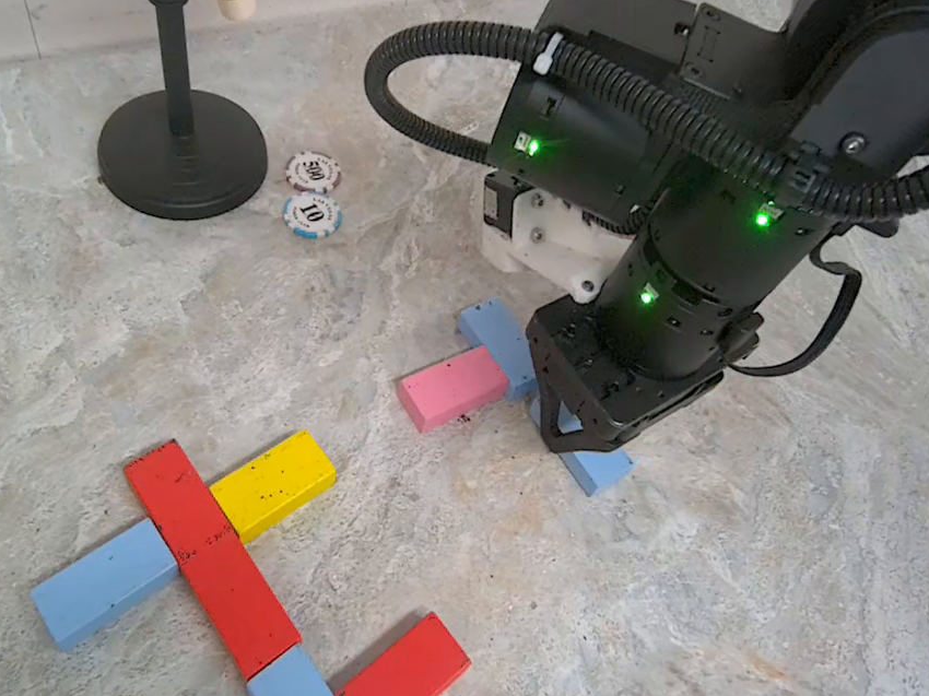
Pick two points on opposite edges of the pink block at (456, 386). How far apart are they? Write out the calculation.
Actual span ≈ 6.2 cm
Opposite edges: (405, 409), (498, 368)
Apparent span = √((498 − 405)² + (409 − 368)²) = 102 px
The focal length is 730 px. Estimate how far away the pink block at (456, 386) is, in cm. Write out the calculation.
Distance from the camera = focal length × actual span ÷ apparent span = 730 × 6.2 ÷ 102 = 44.4 cm
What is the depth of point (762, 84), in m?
0.249
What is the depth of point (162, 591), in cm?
35.4
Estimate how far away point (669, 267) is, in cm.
30.0
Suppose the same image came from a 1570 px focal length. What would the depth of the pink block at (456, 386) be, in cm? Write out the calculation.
Distance from the camera = focal length × actual span ÷ apparent span = 1570 × 6.2 ÷ 102 = 95.4 cm
